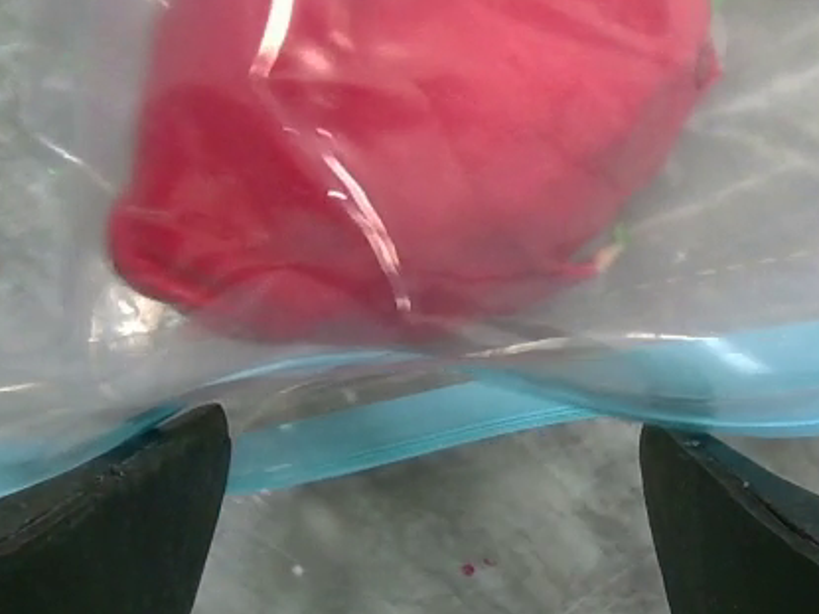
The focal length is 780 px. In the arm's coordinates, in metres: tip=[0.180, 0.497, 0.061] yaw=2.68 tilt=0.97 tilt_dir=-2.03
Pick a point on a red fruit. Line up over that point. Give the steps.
Red fruit: pixel (423, 76)
Where the gripper would land: (438, 425)
Error right in the image ≈ -0.001 m
Error up in the image ≈ 0.065 m
Image right, in the arm's axes = (cos(yaw), sin(yaw)) = (cos(2.68), sin(2.68)) = (-0.895, 0.445)
Image up, in the arm's axes = (-sin(yaw), cos(yaw)) = (-0.445, -0.895)
Move = error right * image right + error up * image up = -0.001 * (-0.895, 0.445) + 0.065 * (-0.445, -0.895) = (-0.028, -0.059) m
Goal = tip + move = (0.180, 0.497) + (-0.028, -0.059) = (0.152, 0.438) m
Length of the move = sqrt((-0.028)^2 + (-0.059)^2) = 0.065 m
Lined up to begin with (within 0.02 m)? 0.065 >= 0.02, so no
